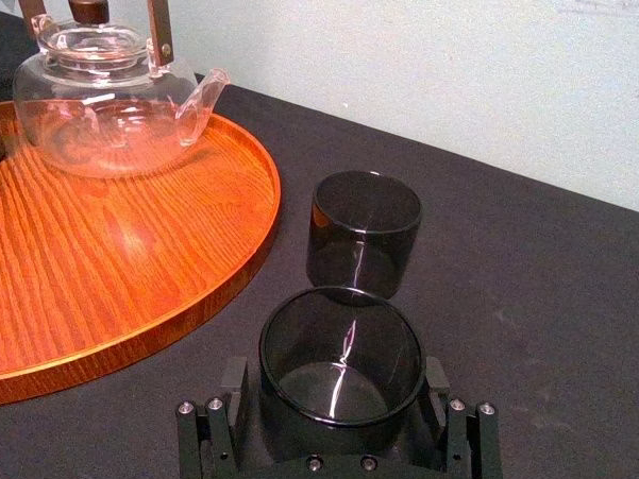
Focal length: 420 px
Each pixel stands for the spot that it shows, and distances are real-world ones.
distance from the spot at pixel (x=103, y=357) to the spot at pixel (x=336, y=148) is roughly 29 cm
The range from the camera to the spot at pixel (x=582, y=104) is 36 cm.
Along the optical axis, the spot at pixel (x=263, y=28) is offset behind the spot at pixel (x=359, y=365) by 28 cm.
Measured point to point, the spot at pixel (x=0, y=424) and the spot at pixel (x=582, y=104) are 45 cm apart.
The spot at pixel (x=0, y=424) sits 18 cm from the camera.
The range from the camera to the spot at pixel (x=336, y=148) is 42 cm.
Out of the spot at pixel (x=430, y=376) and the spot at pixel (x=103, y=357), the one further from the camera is the spot at pixel (x=103, y=357).
